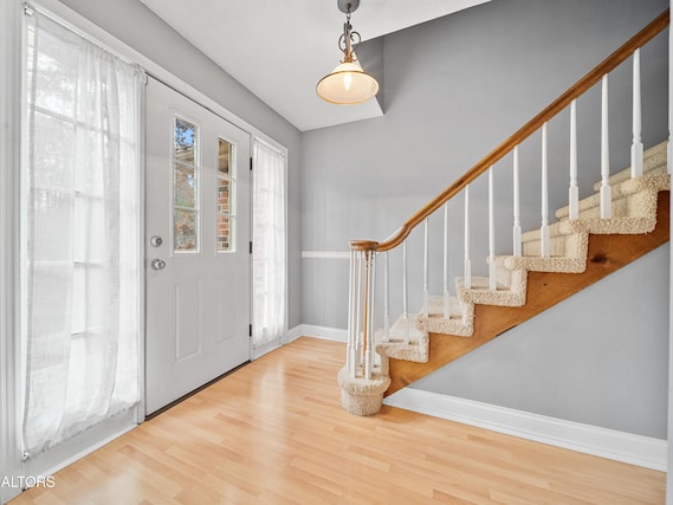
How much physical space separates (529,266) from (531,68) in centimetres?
202

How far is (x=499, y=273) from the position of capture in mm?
2299

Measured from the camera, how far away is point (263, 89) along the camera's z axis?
8.32 feet

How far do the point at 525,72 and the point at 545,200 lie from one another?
64.7 inches

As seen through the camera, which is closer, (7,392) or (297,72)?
(7,392)

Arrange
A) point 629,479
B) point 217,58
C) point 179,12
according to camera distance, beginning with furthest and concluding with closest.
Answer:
point 217,58, point 179,12, point 629,479

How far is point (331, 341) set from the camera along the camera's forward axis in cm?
327

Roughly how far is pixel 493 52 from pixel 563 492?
10.6ft

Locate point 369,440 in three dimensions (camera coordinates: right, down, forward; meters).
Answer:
(0.18, 1.07, 1.60)

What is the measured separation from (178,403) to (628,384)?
8.71 ft

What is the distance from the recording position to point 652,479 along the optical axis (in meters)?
1.37

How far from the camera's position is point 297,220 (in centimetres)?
342

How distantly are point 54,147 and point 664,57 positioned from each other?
3988mm

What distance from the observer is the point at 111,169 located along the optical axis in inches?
58.1

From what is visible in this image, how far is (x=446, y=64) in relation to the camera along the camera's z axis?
2789 millimetres

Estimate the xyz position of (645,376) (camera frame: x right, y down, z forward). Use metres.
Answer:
(1.57, 0.64, 1.49)

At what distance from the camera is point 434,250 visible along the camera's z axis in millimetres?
2795

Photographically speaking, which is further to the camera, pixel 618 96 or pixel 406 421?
pixel 618 96

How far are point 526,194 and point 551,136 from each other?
51 cm

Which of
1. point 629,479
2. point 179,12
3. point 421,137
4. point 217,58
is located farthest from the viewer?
point 421,137

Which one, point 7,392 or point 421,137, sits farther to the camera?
point 421,137

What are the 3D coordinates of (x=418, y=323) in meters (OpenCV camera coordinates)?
(0.52, 0.46, 1.82)

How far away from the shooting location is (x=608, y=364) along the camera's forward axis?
1.55 m
